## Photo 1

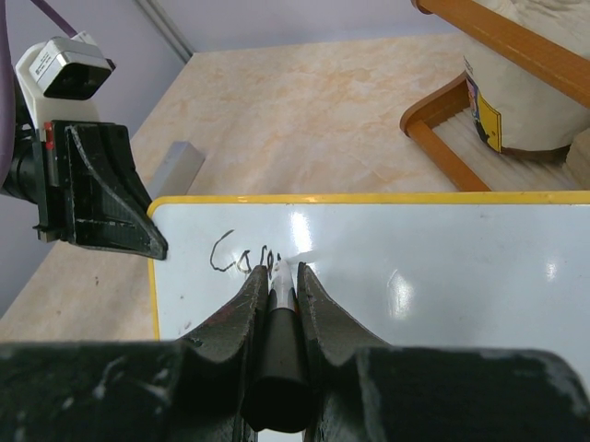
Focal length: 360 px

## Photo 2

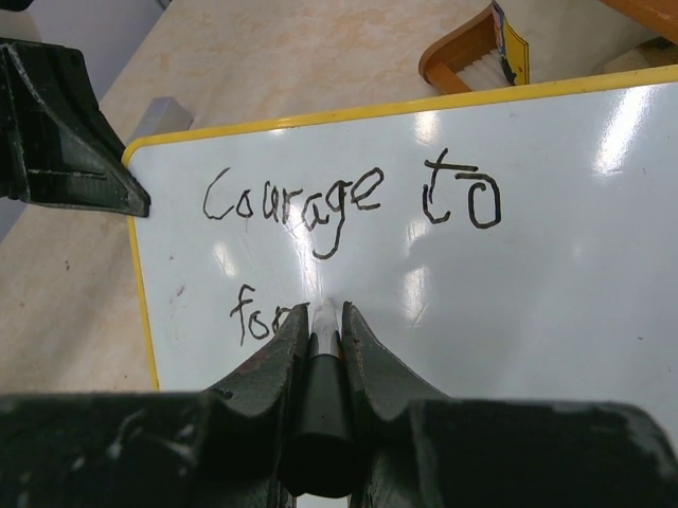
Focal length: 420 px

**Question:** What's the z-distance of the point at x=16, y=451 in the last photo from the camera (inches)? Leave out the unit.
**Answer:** 1.2

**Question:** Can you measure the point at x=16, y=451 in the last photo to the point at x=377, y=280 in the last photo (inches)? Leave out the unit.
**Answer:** 7.5

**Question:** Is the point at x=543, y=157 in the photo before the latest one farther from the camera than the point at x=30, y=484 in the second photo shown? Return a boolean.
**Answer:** True

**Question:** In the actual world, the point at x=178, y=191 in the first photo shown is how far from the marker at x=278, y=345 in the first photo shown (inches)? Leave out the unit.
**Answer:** 20.3

